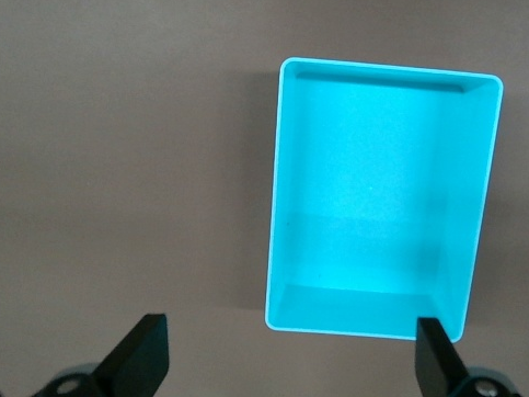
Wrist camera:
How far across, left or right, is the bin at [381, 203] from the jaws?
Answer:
9.4 cm to the right.
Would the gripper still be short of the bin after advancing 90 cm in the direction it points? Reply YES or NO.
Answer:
NO.
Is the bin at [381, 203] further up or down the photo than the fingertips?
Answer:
Up.
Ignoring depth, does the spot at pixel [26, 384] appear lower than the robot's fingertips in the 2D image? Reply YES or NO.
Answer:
YES.
